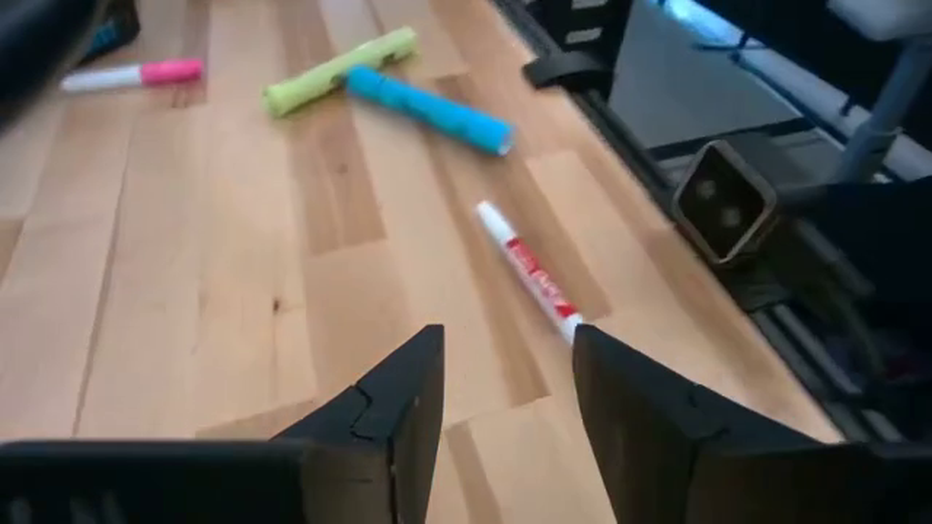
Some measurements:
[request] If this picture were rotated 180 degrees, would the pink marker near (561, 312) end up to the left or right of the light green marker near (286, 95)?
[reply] Left.
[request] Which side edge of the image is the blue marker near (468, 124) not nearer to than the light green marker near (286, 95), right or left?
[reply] Left.
